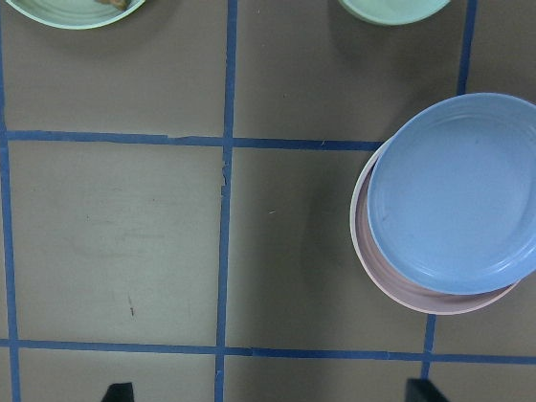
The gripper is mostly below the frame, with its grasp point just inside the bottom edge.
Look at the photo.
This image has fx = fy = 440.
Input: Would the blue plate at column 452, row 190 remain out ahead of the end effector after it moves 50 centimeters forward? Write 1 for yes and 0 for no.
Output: 0
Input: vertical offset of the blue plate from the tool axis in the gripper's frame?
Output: Up: 6.7 centimeters.
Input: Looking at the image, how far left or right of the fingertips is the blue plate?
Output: Right: 22.3 centimeters.
